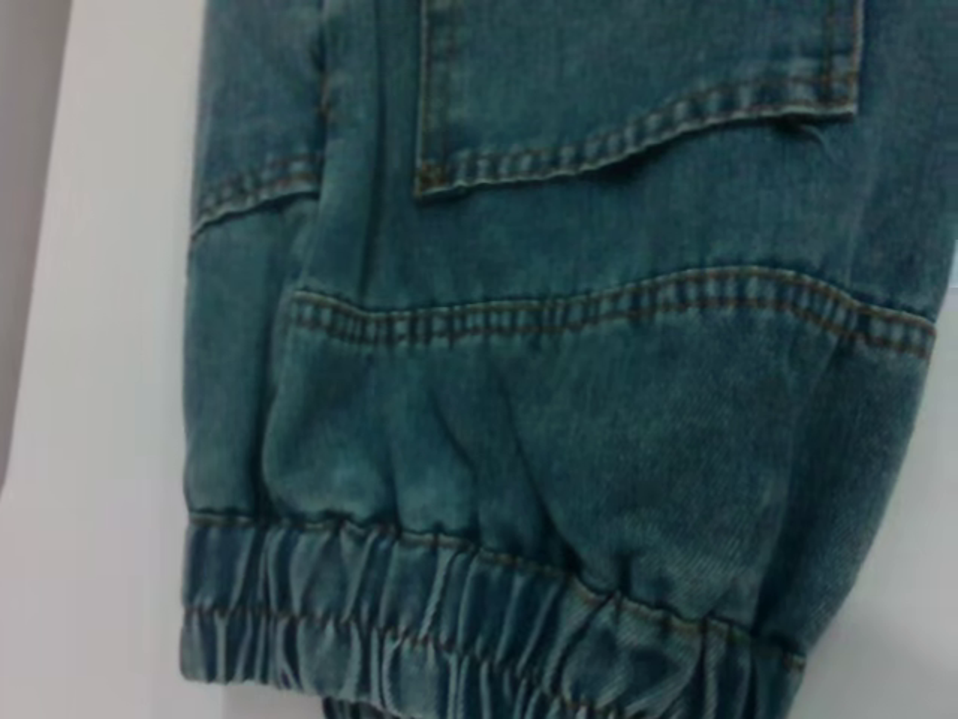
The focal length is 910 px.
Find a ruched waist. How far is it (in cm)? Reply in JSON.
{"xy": [481, 629], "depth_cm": 19.6}
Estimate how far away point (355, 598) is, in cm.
20.7
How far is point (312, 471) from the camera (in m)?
0.22
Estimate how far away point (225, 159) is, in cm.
24.0
